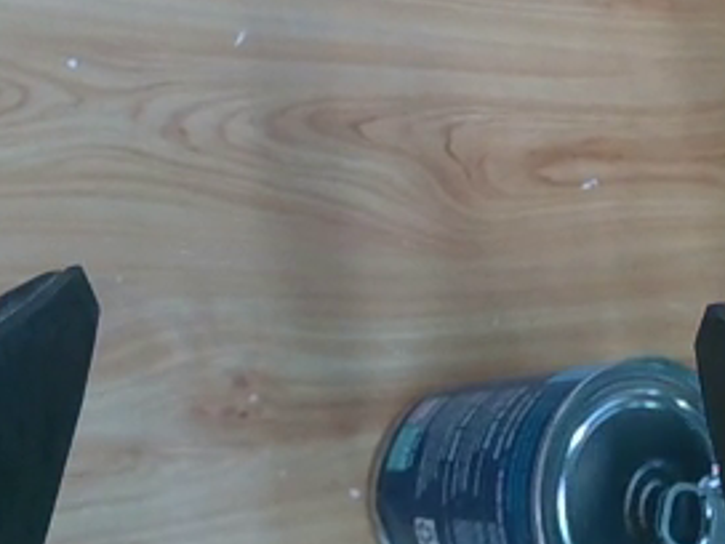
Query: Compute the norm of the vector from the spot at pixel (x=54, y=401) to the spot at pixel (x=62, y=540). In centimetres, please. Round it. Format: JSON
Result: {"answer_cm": 22}
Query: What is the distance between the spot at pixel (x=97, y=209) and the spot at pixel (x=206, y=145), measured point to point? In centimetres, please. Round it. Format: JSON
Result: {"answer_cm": 5}
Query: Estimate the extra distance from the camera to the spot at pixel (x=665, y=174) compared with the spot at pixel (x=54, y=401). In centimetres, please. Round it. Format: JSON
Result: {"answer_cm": 33}
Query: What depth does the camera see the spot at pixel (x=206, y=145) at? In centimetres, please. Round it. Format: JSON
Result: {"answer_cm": 38}
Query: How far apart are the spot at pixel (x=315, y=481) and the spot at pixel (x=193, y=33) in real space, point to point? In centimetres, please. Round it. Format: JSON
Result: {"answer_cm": 17}
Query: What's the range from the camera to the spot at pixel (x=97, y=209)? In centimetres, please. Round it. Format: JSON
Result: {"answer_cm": 36}
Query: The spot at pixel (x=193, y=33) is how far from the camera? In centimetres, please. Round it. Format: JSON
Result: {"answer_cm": 39}
